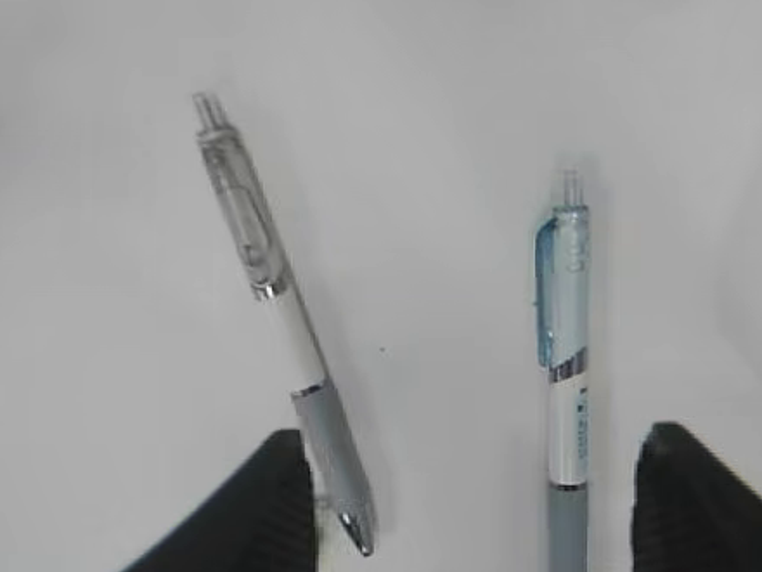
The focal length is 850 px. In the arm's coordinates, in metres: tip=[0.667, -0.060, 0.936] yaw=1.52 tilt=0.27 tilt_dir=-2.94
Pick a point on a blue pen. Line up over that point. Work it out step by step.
Blue pen: at (565, 463)
Spot straight below the gripper: (492, 278)
Error right in the image ≈ 0.023 m
Error up in the image ≈ -0.054 m
Image right, in the arm's axes = (cos(yaw), sin(yaw)) = (cos(1.52), sin(1.52)) = (0.051, 0.999)
Image up, in the arm's axes = (-sin(yaw), cos(yaw)) = (-0.999, 0.051)
Move = error right × image right + error up × image up = 0.023 × (0.051, 0.999) + (-0.054) × (-0.999, 0.051) = (0.055, 0.020) m
Goal = tip + move = (0.667, -0.060) + (0.055, 0.020) = (0.722, -0.040) m
Length of the move = √(0.055² + 0.020²) = 0.059 m
Lined up before moving (within 0.02 m)? 0.059 ≥ 0.02, so no
